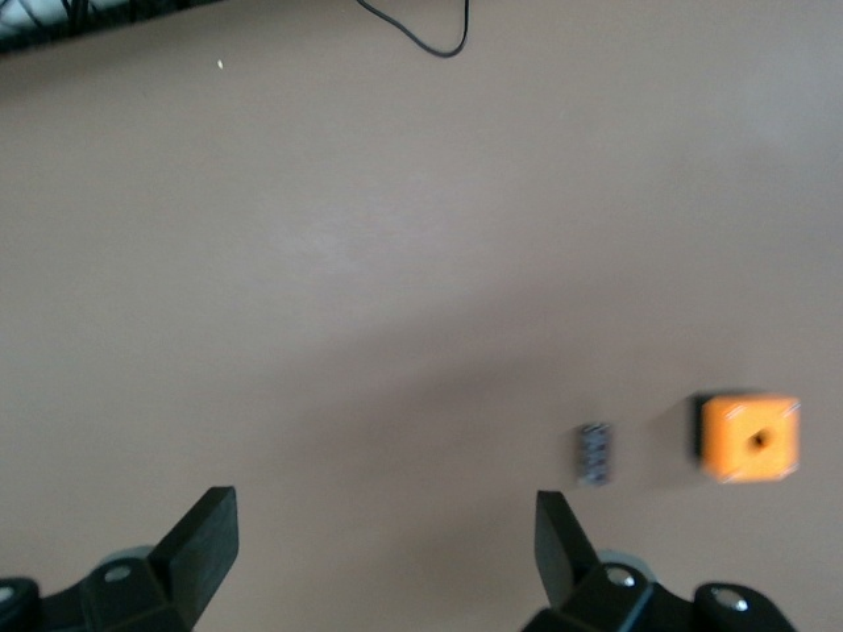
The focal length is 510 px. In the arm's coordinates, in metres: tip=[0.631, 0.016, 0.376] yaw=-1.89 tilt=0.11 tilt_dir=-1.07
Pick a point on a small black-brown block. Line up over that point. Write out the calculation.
Small black-brown block: pixel (596, 452)
Going straight down, the gripper lands at: (385, 360)
Error right in the image ~ 0.225 m
Error up in the image ~ -0.104 m
Image right, in the arm's axes = (cos(yaw), sin(yaw)) = (cos(-1.89), sin(-1.89)) = (-0.314, -0.949)
Image up, in the arm's axes = (-sin(yaw), cos(yaw)) = (0.949, -0.314)
Move = error right * image right + error up * image up = 0.225 * (-0.314, -0.949) + (-0.104) * (0.949, -0.314) = (-0.169, -0.181) m
Goal = tip + move = (0.631, 0.016) + (-0.169, -0.181) = (0.462, -0.165) m
Length of the move = sqrt((-0.169)**2 + (-0.181)**2) = 0.248 m
Lined up before the move (within 0.02 m)? 0.248 >= 0.02, so no
